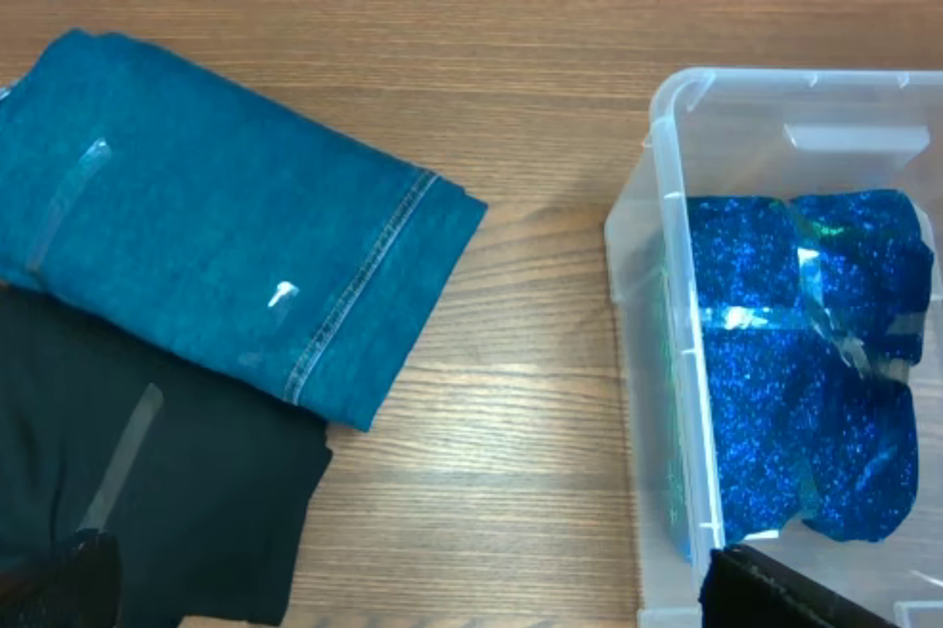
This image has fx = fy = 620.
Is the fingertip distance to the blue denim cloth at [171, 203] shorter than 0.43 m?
yes
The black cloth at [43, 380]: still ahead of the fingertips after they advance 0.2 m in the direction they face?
yes
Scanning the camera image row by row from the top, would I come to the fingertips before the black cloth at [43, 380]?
no
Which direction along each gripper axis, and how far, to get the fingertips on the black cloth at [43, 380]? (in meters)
left 0.225, down 0.109 and forward 0.252
